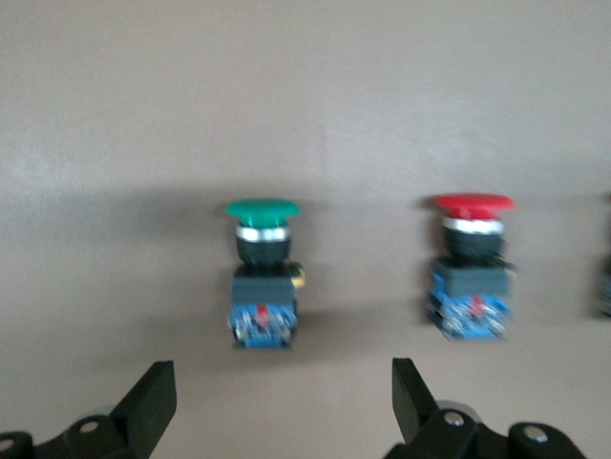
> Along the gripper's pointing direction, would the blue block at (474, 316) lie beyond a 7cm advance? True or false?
False
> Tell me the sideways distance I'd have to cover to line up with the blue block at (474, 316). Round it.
Right: 10cm
